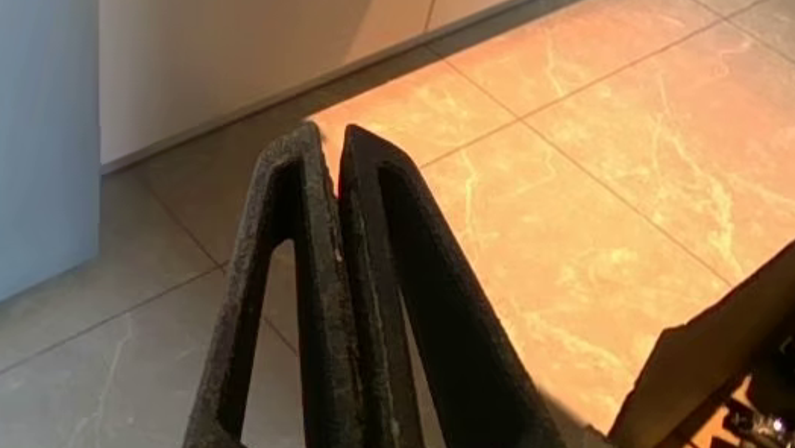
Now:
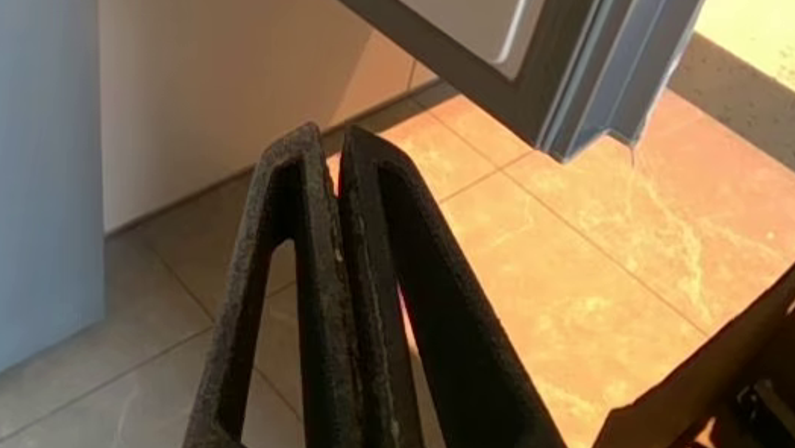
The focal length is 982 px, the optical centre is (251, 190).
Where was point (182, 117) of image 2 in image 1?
[187, 41]
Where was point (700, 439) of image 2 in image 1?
[736, 396]
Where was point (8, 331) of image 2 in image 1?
out of view
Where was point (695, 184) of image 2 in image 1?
[725, 139]
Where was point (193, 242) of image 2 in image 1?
[194, 183]
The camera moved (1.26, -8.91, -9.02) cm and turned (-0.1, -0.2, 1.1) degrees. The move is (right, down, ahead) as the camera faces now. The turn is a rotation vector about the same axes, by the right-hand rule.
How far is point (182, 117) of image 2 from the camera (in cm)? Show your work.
Same point in image 1: (187, 41)
Lens distortion: small
Corrected for the turn = (187, 41) rotated by (0.1, 0.2, -1.1) degrees = (188, 41)
Shift in y = 41 − 117 = -76 px
Pixels from centre = 41 − 190 = -149 px
Depth = (focal length × move down − pixels from centre × move ahead) ÷ shift = (982 × (-8.91) − (-149) × (-9.02)) ÷ (-76) = (-8749.62 − 1343.98) ÷ (-76) = -10093.6 ÷ (-76) = 132.8 cm
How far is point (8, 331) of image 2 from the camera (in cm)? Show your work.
Same point in image 1: out of view, so can't triangulate
Estimated depth ≈ 122.0 cm
